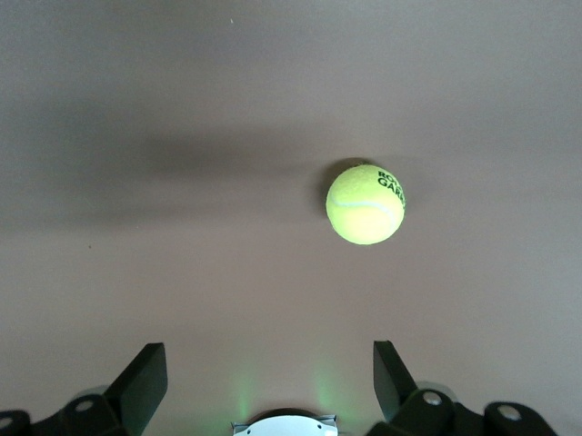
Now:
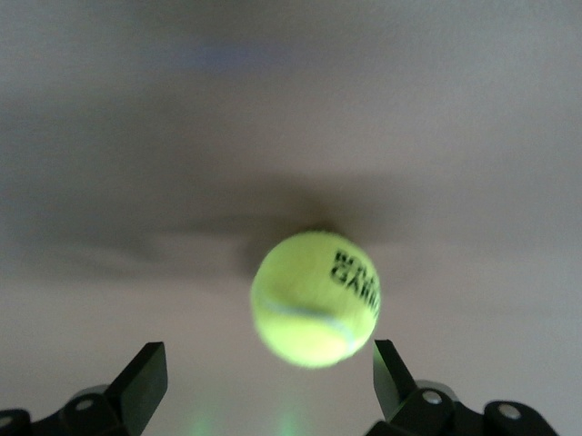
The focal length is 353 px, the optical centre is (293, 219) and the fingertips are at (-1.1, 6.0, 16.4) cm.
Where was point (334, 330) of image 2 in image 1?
[382, 212]
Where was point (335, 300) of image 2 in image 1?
[381, 195]
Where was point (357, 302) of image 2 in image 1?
[394, 196]
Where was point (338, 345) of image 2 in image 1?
[385, 223]
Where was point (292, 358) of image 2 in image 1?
[356, 237]
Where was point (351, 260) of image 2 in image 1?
[387, 175]
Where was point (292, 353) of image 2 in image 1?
[357, 232]
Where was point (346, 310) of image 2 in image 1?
[388, 202]
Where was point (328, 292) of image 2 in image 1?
[378, 190]
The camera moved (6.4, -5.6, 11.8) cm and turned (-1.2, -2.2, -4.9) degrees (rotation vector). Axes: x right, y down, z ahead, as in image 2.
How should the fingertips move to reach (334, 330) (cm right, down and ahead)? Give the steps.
Same point in image 1: (382, 212)
Lens distortion: small
With the camera's turn undone = (382, 212) rotated by (1.2, 2.2, 4.9) degrees = (397, 213)
Shift in y = 213 − 330 = -117 px
Pixels from centre = 213 − 219 = -6 px
Depth = (focal length × move down − pixels from centre × move ahead) / shift = (353 × (-5.6) − (-6) × 11.8) / (-117) = (-1976.8 − (-70.8)) / (-117) = -1906 / (-117) = 16.3 cm
Right of the camera = (x − centre x) × depth / focal length = (334 − 293) × 16.3 / 353 = 1.9 cm
Down from the camera = (y − centre y) × depth / focal length = (330 − 219) × 16.3 / 353 = 5.1 cm
Offset = (right, down, depth) − fingertips = (1.9, 5.1, 16.3) − (-1.1, 6.0, 16.4) = (3.0, -0.9, -0.1) cm
Between the fingers? maybe
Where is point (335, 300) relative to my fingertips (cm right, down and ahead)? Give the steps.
Same point in image 1: (381, 195)
Lens distortion: small
With the camera's turn undone = (381, 195) rotated by (1.2, 2.2, 4.9) degrees = (398, 196)
Shift in y = 196 − 300 = -104 px
Pixels from centre = 196 − 219 = -23 px
Depth = (focal length × move down − pixels from centre × move ahead) / shift = (353 × (-5.6) − (-23) × 11.8) / (-104) = (-1976.8 − (-271.4)) / (-104) = -1705.4 / (-104) = 16.4 cm
Right of the camera = (x − centre x) × depth / focal length = (335 − 293) × 16.4 / 353 = 2.0 cm
Down from the camera = (y − centre y) × depth / focal length = (300 − 219) × 16.4 / 353 = 3.8 cm
Offset = (right, down, depth) − fingertips = (2.0, 3.8, 16.4) − (-1.1, 6.0, 16.4) = (3.1, -2.2, 0.0) cm
Between the fingers? no
